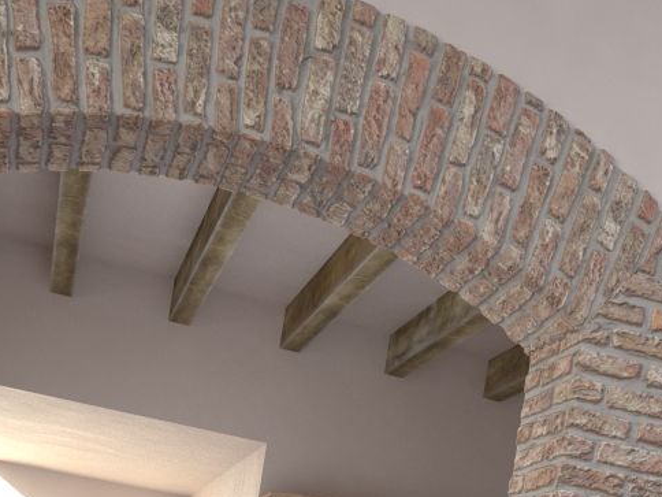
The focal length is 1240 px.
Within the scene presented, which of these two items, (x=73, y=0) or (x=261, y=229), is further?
(x=261, y=229)

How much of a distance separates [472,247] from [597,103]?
532mm

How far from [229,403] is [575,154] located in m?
2.97

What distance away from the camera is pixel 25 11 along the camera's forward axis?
10.9 ft

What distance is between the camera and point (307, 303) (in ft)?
19.0

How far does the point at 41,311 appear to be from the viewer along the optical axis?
6067 millimetres

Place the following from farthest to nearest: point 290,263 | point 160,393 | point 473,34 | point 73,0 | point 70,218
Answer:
point 160,393, point 290,263, point 70,218, point 473,34, point 73,0

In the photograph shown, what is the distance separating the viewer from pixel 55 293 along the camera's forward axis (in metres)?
6.11

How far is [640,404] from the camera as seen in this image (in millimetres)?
3467

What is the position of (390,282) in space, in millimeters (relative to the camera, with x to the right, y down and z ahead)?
(256, 139, 5665)

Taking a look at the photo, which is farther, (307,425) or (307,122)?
(307,425)

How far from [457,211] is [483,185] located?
10 centimetres

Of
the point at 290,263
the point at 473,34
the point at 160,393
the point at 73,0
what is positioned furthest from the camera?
the point at 160,393

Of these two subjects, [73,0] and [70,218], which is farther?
[70,218]

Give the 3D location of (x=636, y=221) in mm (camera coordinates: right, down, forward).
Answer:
(849, -85, 3614)

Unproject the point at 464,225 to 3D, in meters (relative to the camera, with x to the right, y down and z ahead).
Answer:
(0.35, -0.06, 3.47)

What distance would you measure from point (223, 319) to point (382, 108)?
292cm

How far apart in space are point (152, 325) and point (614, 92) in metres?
3.06

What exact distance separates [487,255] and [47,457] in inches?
206

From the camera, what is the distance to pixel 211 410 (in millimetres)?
6127

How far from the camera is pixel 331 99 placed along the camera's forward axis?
11.4 feet

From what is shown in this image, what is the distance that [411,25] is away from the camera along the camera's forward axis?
141 inches

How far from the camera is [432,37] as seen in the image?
3583 millimetres
